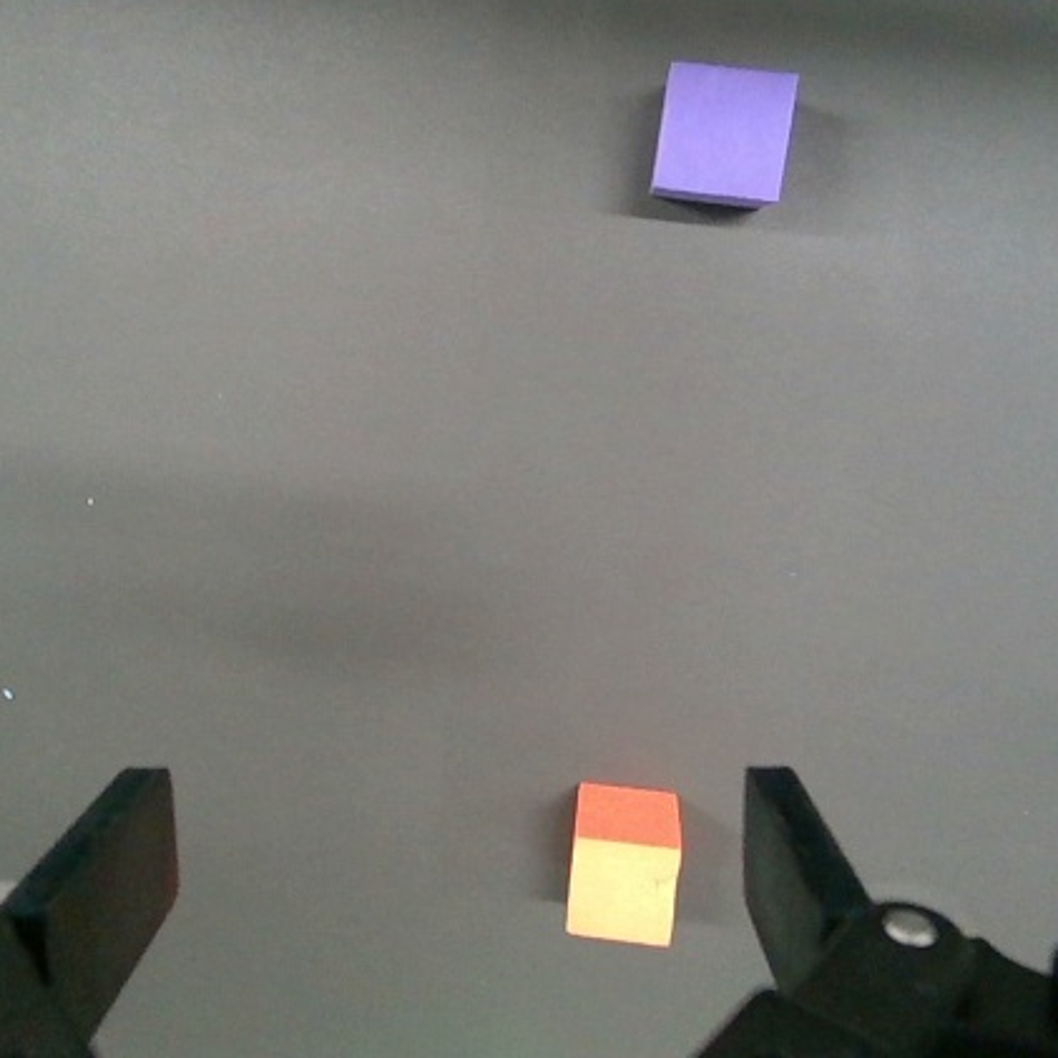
For my lab report, what is the width of the purple block near column 730, row 116? 0.061 meters
Give me the width of the orange block near column 629, row 830, please. 0.058 meters
Along its longest axis, how long is the orange block near column 629, row 830? 0.084 meters
Which has the lower depth value, the orange block near column 629, row 830 or the purple block near column 730, row 116? The purple block
Tell me how far it is between the orange block near column 629, row 830 and the purple block near column 730, row 116. 0.393 meters
